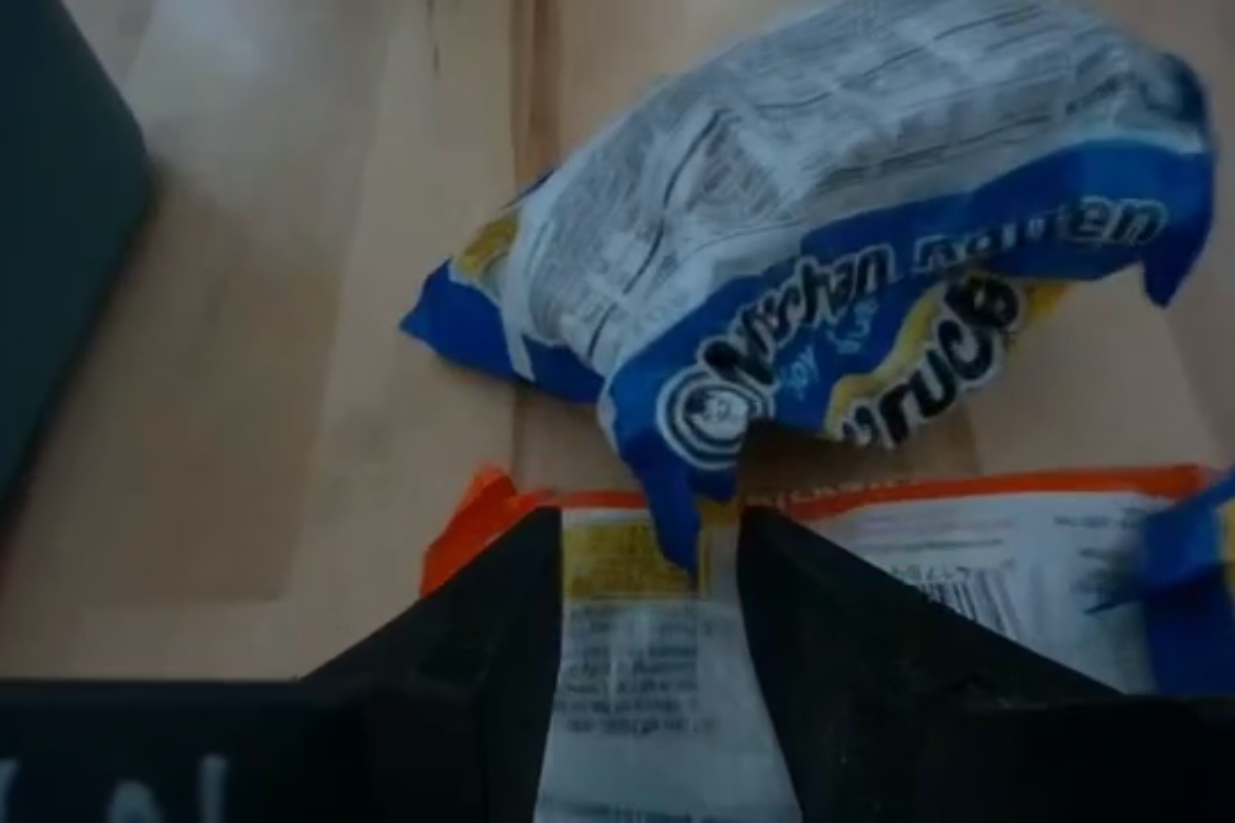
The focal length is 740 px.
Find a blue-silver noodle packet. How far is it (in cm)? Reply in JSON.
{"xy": [785, 261], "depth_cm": 9.4}
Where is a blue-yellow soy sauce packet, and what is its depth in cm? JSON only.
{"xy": [1233, 545], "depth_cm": 9.4}
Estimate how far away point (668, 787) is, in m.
0.093
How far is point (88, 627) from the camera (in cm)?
15.4
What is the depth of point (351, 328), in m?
0.182
